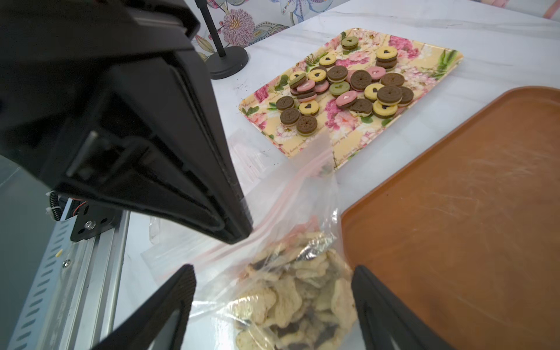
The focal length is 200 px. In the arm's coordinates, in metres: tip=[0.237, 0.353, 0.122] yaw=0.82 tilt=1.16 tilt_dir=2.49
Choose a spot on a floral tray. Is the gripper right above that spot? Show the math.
Floral tray: at (424, 60)
Where the gripper would land: (292, 298)
Offset right in the picture ≈ 0.224 m
Offset up in the picture ≈ 0.305 m
Picture right, in the arm's axes = (cos(yaw), sin(yaw)) = (cos(0.82), sin(0.82)) = (0.682, 0.731)
Picture up, in the arm's axes = (-sin(yaw), cos(yaw)) = (-0.731, 0.682)
Move = offset right * picture right + offset up * picture up = 0.224 * (0.682, 0.731) + 0.305 * (-0.731, 0.682) = (-0.070, 0.372) m
Goal = tip + move = (0.237, 0.353) + (-0.070, 0.372) = (0.167, 0.725) m
Distance to move = sqrt((-0.070)^2 + 0.372^2) = 0.379 m
Lined up (within 0.02 m)? 0.379 >= 0.02, so no
